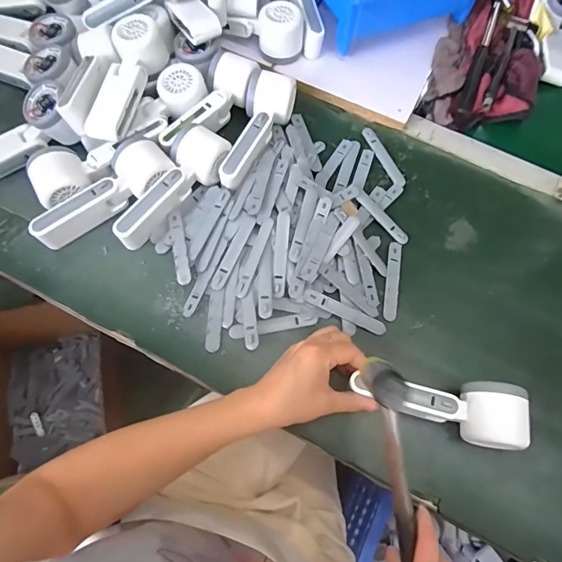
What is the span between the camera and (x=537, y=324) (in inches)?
18.63

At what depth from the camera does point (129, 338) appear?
45.0 cm

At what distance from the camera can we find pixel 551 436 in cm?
41.6

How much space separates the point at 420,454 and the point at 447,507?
0.170 ft

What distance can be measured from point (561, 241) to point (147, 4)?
1.969 ft

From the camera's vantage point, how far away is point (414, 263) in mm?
493

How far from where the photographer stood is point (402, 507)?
0.303 metres

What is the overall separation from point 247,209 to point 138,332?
18.4cm

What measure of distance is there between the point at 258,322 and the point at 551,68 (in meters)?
0.561

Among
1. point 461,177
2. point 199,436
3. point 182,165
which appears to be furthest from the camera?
point 461,177

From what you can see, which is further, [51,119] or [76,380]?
[76,380]

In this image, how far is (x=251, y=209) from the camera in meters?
0.490

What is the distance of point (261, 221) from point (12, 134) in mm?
323

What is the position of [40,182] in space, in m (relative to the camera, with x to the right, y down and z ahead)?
(-0.263, -0.108, 0.463)

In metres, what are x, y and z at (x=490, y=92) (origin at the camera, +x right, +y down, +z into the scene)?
(0.280, -0.253, 0.565)

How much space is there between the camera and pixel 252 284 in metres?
0.461

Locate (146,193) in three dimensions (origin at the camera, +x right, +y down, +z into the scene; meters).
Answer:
(-0.151, -0.098, 0.474)

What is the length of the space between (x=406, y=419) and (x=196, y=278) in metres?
0.265

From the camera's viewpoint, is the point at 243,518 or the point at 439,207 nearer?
the point at 243,518

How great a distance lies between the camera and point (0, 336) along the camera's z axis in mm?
1016

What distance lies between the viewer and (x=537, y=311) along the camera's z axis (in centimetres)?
48.1

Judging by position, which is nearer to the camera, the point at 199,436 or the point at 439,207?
the point at 199,436

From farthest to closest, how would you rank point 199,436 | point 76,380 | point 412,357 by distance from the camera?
point 76,380
point 412,357
point 199,436
